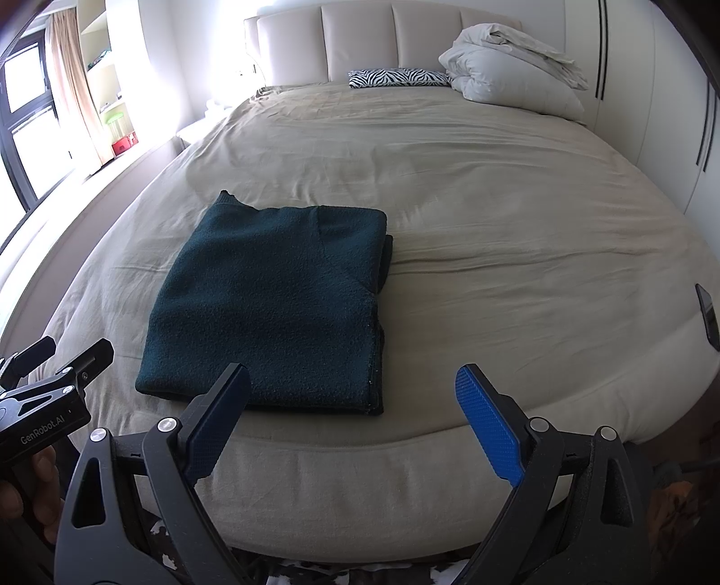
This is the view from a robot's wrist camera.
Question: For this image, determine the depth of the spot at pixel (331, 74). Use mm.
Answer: 1446

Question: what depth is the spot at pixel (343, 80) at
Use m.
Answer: 1.479

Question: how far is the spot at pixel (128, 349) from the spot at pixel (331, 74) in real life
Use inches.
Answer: 75.1

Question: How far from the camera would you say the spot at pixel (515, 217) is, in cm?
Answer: 47.1

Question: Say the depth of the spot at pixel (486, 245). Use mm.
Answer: 421

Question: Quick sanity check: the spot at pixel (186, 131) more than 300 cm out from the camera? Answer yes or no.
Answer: No

